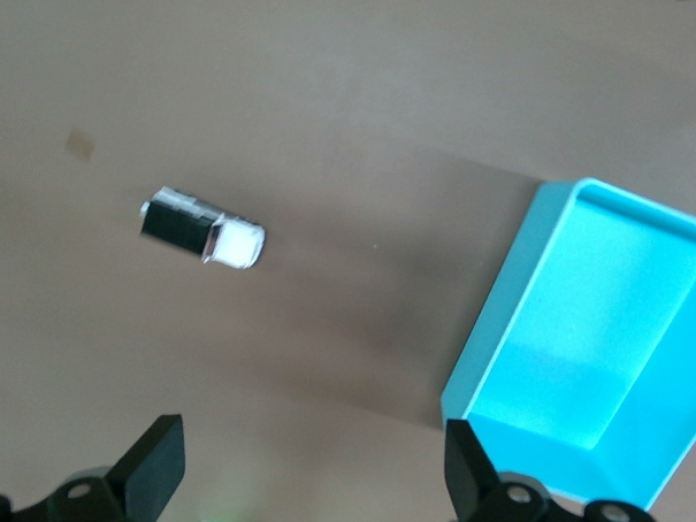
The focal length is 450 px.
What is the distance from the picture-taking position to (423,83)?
1.551ft

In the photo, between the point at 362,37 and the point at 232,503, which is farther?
the point at 232,503

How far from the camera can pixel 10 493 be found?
620 mm

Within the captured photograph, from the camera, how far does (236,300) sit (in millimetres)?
539

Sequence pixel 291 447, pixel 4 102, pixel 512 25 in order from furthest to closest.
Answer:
pixel 291 447 → pixel 4 102 → pixel 512 25

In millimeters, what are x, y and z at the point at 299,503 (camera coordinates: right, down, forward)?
(-68, 338, 613)

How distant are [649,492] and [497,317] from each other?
25.9cm

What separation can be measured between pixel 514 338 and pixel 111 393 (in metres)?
0.52

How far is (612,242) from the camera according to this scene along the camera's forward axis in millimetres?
511

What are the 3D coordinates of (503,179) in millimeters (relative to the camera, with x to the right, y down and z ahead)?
(173, -90, 497)

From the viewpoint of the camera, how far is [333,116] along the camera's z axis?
48.3cm

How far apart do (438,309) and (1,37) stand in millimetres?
563

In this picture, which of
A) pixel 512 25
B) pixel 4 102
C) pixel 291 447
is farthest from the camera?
pixel 291 447

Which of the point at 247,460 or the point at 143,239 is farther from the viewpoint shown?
the point at 247,460

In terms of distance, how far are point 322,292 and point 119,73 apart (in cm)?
32.8

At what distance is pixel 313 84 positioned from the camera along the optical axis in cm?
47.5

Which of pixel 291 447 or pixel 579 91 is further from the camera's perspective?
pixel 291 447

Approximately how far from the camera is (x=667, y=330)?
21.10 inches

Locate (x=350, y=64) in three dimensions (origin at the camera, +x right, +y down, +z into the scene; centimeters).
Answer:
(0.2, -20.6, 47.0)

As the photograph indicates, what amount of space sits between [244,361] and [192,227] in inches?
7.94

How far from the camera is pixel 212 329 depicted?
0.55 meters

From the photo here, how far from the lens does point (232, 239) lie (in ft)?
1.53

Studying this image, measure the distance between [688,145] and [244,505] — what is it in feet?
2.33
